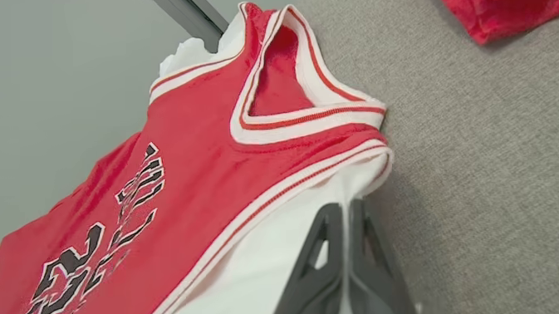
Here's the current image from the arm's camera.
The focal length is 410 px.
Find the real distance, not the image one, between the point at [540, 309] and the point at [188, 248].
Options: 132.5 centimeters | 66.4 centimeters | 16.7 centimeters | 33.3 centimeters
Answer: 16.7 centimeters
Find the real distance, not the image one, between the point at [130, 225] and the point at [82, 138].
Options: 134.5 centimeters | 273.5 centimeters | 66.1 centimeters | 556.1 centimeters
Answer: 66.1 centimeters
Find the real distance, not the image one, between the point at [339, 60] and the point at [491, 71].
Options: 11.0 centimeters | 5.3 centimeters
Answer: 11.0 centimeters
Find the depth of the point at [8, 94].
Options: 35.3 centimeters | 124.8 centimeters | 53.8 centimeters | 82.0 centimeters
Answer: 82.0 centimeters
